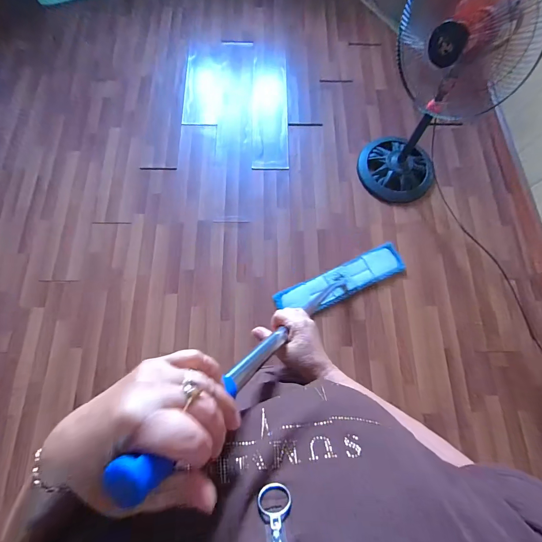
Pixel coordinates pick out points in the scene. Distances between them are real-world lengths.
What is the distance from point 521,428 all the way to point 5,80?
292.2 cm

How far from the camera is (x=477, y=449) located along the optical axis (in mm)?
1214

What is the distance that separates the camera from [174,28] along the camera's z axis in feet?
5.93

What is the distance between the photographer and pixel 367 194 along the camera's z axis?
1.52m

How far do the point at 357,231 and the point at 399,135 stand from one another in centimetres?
53.3

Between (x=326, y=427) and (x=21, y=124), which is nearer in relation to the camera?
(x=326, y=427)

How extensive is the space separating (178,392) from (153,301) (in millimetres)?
1241

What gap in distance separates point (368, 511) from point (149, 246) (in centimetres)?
137.4

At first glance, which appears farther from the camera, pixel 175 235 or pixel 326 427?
pixel 175 235

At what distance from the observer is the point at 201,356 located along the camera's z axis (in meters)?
0.24

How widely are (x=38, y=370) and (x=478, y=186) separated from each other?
2.21m

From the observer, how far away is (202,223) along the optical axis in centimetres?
146.1

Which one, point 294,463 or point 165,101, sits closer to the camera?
point 294,463

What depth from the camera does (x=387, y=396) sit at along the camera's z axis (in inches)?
49.90

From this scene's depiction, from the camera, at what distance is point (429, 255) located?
141.3 centimetres

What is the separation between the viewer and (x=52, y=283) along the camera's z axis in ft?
4.39

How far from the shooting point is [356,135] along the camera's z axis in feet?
5.27

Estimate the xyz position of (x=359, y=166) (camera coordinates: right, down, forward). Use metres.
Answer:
(0.444, -0.525, 1.542)

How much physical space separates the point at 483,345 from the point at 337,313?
0.61 meters

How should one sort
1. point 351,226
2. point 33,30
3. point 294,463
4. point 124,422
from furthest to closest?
point 33,30 → point 351,226 → point 294,463 → point 124,422

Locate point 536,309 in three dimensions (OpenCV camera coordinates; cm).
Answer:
(111.6, 15.8, 132.7)

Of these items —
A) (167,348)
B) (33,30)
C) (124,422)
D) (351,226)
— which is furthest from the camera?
(33,30)

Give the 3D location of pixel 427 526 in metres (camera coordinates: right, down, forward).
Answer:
(0.098, 0.159, 0.198)
